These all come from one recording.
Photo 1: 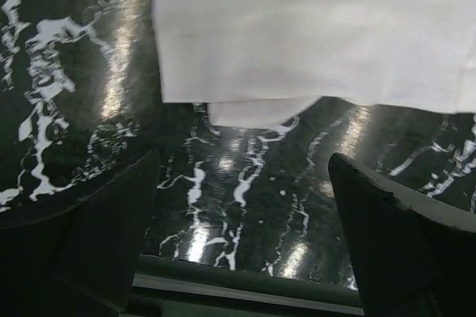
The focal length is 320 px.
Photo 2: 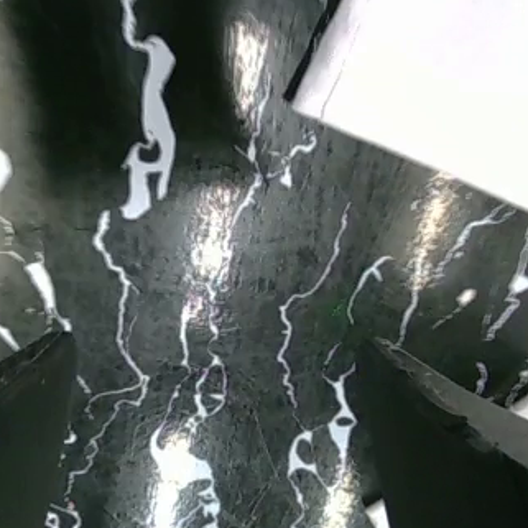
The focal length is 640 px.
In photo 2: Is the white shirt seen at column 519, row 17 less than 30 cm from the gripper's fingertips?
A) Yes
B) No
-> A) Yes
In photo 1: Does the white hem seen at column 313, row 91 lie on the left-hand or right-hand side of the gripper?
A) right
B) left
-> A) right
